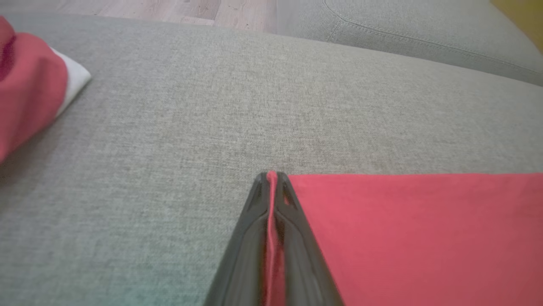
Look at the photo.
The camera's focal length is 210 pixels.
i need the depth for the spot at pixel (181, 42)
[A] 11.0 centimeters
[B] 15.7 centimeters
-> B
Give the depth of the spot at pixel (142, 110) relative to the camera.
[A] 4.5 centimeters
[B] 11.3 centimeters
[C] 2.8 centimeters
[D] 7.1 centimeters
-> B
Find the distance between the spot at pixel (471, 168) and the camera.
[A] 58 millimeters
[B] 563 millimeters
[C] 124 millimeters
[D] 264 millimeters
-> C
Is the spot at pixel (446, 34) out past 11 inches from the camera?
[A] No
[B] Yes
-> B
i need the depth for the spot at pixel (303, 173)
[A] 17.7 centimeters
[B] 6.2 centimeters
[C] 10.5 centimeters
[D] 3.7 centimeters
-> C
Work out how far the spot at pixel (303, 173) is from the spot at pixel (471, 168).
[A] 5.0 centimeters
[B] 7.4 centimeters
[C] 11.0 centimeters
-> C
